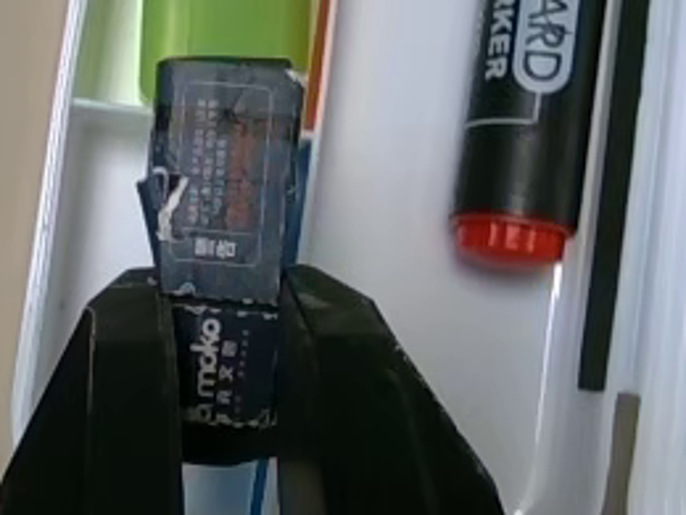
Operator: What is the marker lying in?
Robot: A white tray
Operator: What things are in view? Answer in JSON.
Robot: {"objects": ["black gripper fingers", "worn dark eraser-like block", "black marker with red end", "white tray", "green object", "dark strips"]}
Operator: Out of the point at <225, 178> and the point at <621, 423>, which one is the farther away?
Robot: My answer is the point at <621, 423>.
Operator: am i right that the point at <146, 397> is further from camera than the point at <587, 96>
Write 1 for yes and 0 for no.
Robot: 0
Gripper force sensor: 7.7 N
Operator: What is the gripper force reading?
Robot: The gripper force reading is 7.7 N.
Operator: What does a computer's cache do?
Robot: Stores frequently used data for fast access
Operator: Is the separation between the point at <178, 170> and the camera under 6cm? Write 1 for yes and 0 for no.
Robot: 0
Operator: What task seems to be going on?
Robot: Picking up or placing a small dark block
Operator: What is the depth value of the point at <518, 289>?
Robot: Its depth is about 16.6cm.
